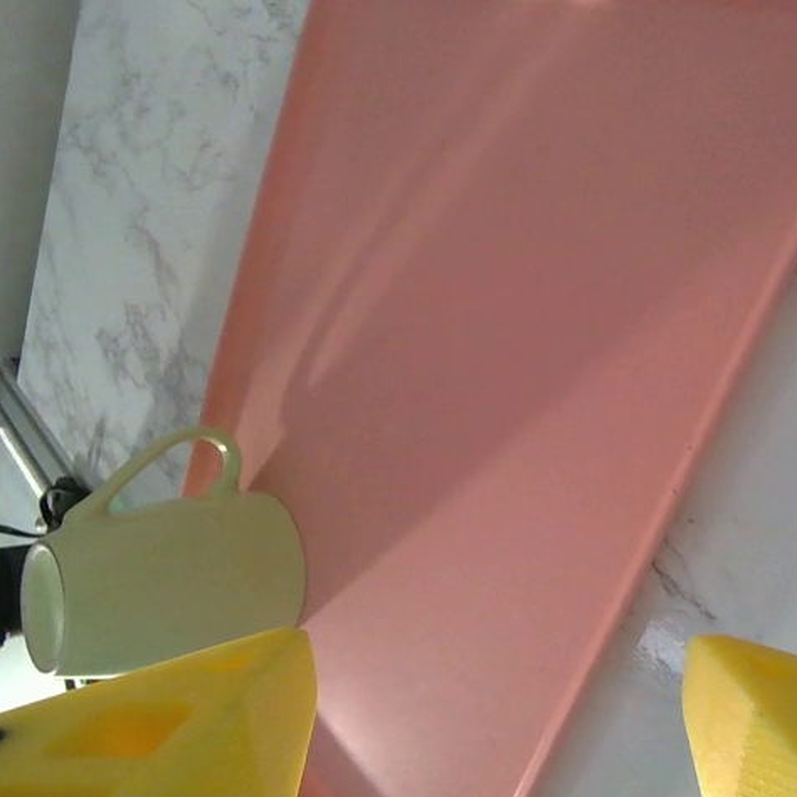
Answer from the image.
Taking the mug as the fixed target, in which direction, right or left, must the pink tray at (532,219) travel within the frame? Answer: left
Which vertical direction in the frame gets the mug over to the pink tray at (532,219)? Answer: up
Does 10 inches of forward motion overshoot the pink tray at (532,219), in terms of where the gripper's fingertips end up? (yes/no) Answer: yes
